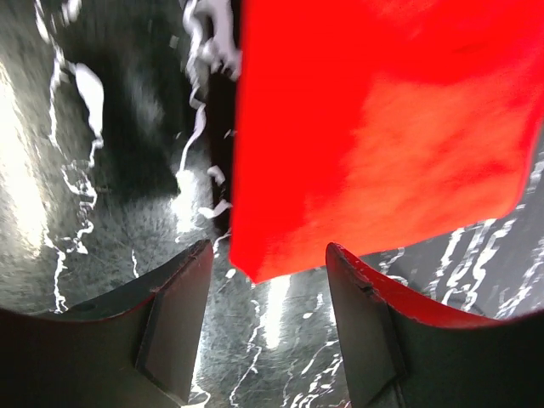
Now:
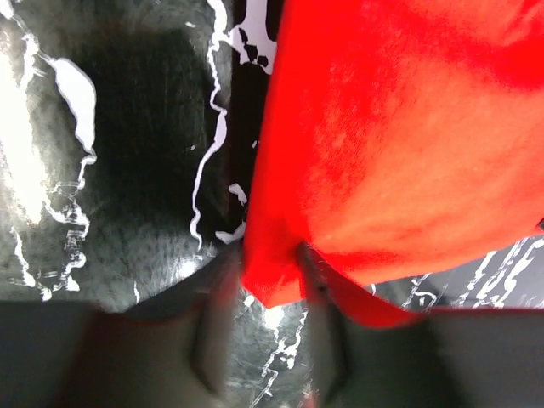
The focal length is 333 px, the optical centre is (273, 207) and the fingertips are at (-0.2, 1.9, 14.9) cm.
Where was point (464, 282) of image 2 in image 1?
[432, 269]
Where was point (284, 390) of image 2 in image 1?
[268, 367]
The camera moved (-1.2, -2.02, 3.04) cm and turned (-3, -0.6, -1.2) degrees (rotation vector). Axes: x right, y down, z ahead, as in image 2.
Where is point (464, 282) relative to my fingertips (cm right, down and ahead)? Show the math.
Same point in image 1: (432, 269)
Lens distortion: small
Corrected for the turn = (432, 269) rotated by (3, 0.6, 1.2) degrees = (434, 255)
Disparity in x = 434 - 464 = -30 px
Pixels from centre = 434 - 273 = 161 px
Depth = (focal length * move right - pixels from centre * move ahead) / disparity = (333 * (-1.2) - 161 * 3.04) / (-30) = (-399.6 - 489.44) / (-30) = -889.04 / (-30) = 29.6 cm
Right of the camera ~ 17.2 cm
Down from the camera ~ 6.8 cm
From the fingertips = (right, down, depth) - fingertips = (17.2, 6.8, 29.6) - (-0.2, 1.9, 14.9) = (17.4, 4.9, 14.7) cm
If I closed now, would that point be between the fingertips? no
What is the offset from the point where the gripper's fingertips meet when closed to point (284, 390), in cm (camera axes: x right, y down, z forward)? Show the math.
Same point in image 1: (268, 367)
Lens distortion: small
Corrected for the turn = (268, 367) rotated by (3, 0.6, 1.2) degrees = (268, 346)
Disparity in y = 346 - 390 = -44 px
Pixels from centre = 346 - 207 = 139 px
Depth = (focal length * move down - pixels from centre * move ahead) / disparity = (333 * (-2.02) - 139 * 3.04) / (-44) = (-672.66 - 422.56) / (-44) = -1095.22 / (-44) = 24.9 cm
Right of the camera ~ 0.8 cm
Down from the camera ~ 13.8 cm
From the fingertips = (right, down, depth) - fingertips = (0.8, 13.8, 24.9) - (-0.2, 1.9, 14.9) = (1.0, 11.9, 10.0) cm
If I closed now, would that point be between the fingertips? no
